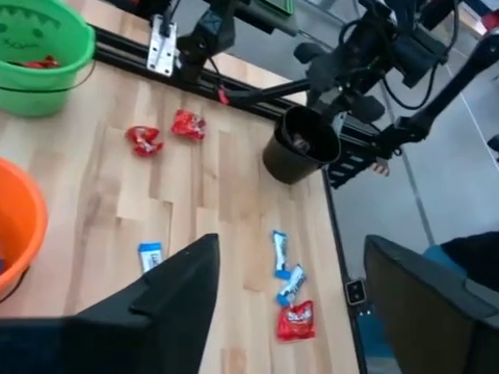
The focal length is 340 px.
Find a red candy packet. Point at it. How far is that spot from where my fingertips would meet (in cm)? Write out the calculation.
Where the fingertips would meet: pixel (294, 249), depth ~ 11.0 cm
Red candy packet: pixel (295, 326), depth ~ 57.6 cm
Forward = object depth - fingertip depth = 57.6 - 11.0 = 46.6 cm
Right of the fingertips ~ 4.6 cm
Down from the fingertips ~ 21.5 cm
Straight-line distance = sqrt(forward**2 + right**2 + down**2) = sqrt(46.6**2 + 4.6**2 + 21.5**2) = 51.5 cm
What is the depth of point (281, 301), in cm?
59.5
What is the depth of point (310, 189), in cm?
78.5
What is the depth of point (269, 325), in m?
0.57
